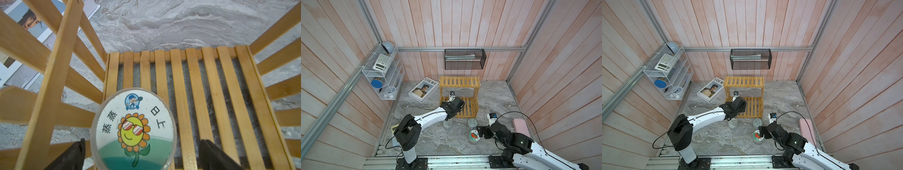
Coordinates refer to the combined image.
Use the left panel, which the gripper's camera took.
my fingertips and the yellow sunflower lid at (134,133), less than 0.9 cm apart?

No

